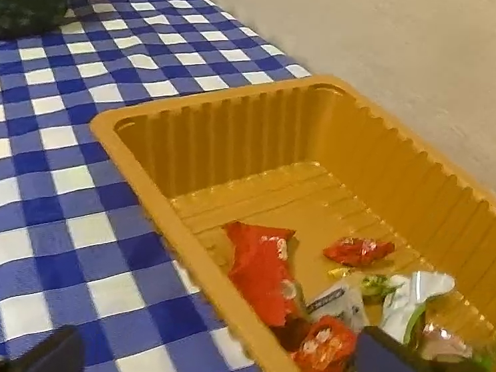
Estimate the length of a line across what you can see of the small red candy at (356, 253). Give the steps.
True span ≈ 4.6 cm
Endpoints: (323, 253), (391, 253)
Span in pixels = 391 - 323 = 68 px
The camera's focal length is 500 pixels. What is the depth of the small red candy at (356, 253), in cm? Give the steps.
Distance from the camera = focal length * true span / span in pixels = 500 * 4.6 / 68 = 33.8 cm
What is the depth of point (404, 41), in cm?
42.0
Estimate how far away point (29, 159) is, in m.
0.36
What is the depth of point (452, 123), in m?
0.40
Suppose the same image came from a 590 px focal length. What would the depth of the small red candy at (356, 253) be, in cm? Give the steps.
Distance from the camera = focal length * true span / span in pixels = 590 * 4.6 / 68 = 39.9 cm
